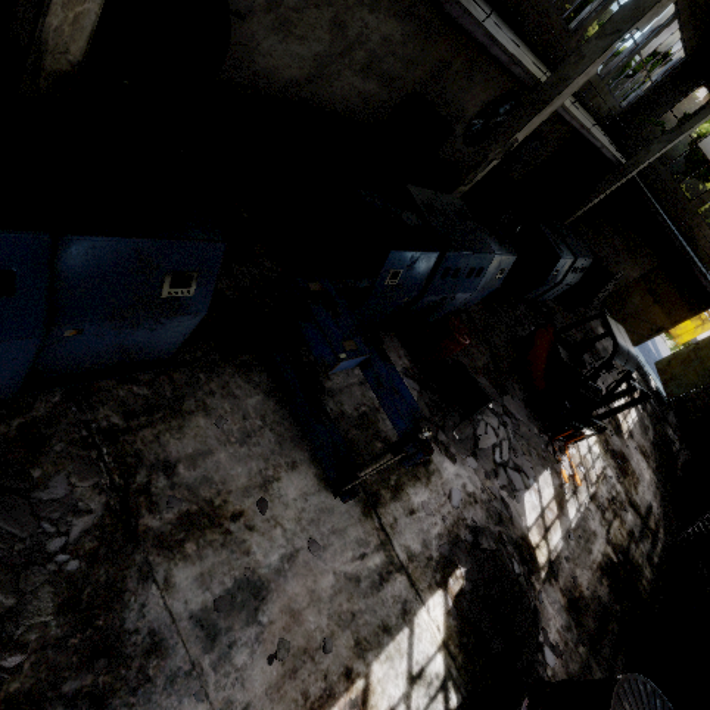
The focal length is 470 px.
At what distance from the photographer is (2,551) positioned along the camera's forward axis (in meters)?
3.63

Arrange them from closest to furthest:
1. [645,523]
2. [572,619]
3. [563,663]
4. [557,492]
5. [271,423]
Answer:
[271,423] → [563,663] → [572,619] → [557,492] → [645,523]

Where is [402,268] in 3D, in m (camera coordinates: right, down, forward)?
(0.76, -1.31, 7.29)

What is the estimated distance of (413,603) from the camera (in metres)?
6.03

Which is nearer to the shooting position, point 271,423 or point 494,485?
point 271,423

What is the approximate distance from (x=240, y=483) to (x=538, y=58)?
14.5 m

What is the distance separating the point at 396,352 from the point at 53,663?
6.44 metres

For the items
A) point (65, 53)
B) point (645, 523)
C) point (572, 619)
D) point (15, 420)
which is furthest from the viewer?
point (645, 523)

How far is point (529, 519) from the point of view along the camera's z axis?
8.78m

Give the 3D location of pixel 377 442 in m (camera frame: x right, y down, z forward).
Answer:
(0.36, 1.36, 7.16)

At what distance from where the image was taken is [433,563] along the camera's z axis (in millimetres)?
6621

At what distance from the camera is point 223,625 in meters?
4.47

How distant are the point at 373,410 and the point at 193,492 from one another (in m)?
3.26

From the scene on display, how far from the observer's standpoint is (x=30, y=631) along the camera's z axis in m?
3.61

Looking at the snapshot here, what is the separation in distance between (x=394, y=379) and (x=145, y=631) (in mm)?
3398

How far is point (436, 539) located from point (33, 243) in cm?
607

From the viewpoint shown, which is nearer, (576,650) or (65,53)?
(65,53)

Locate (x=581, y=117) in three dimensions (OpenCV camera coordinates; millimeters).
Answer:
(6535, -6809, 13526)

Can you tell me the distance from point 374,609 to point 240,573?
182cm

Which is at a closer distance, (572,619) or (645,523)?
(572,619)

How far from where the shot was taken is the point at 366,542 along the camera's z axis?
605 centimetres

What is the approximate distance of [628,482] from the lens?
42.5 ft

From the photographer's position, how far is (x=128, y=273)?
406 centimetres
